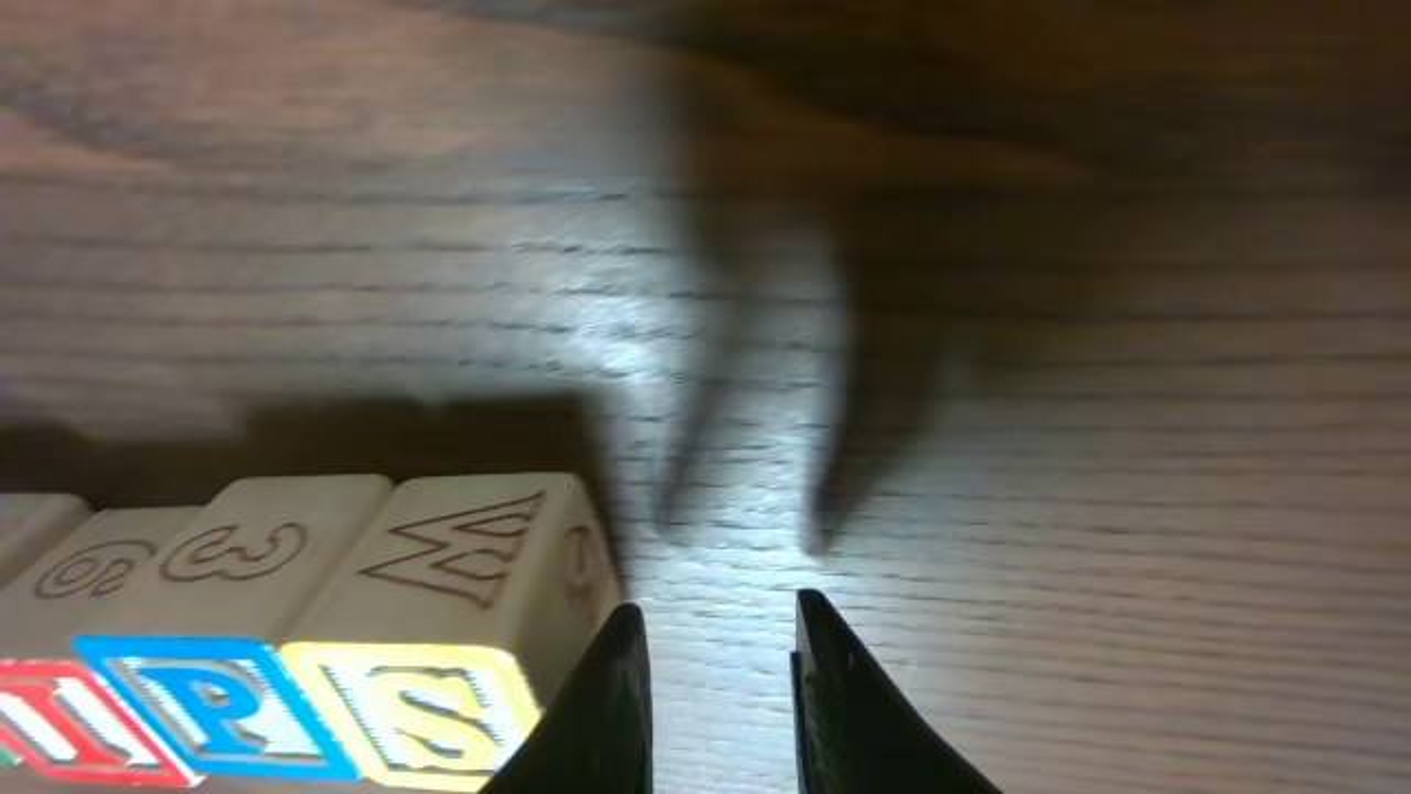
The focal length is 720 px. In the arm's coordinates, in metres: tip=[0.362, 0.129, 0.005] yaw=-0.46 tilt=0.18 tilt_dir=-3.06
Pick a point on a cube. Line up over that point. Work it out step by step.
Cube: at (444, 631)
Where the gripper would land: (712, 573)
Gap right in the image ≈ -0.026 m
Gap up in the image ≈ 0.014 m, after correcting for the viewing angle (in raw pixels, the point is below the landing spot)
Image right, in the arm's axes = (cos(yaw), sin(yaw)) = (cos(-0.46), sin(-0.46)) = (0.896, -0.444)
Image up, in the arm's axes = (-sin(yaw), cos(yaw)) = (0.444, 0.896)
Move = gap right × image right + gap up × image up = -0.026 × (0.896, -0.444) + 0.014 × (0.444, 0.896) = (-0.017, 0.024) m
Goal = tip + move = (0.362, 0.129) + (-0.017, 0.024) = (0.345, 0.153) m
Length of the move = √((-0.017)² + 0.024²) = 0.029 m
Lined up to begin with (within 0.02 m)? 0.029 ≥ 0.02, so no
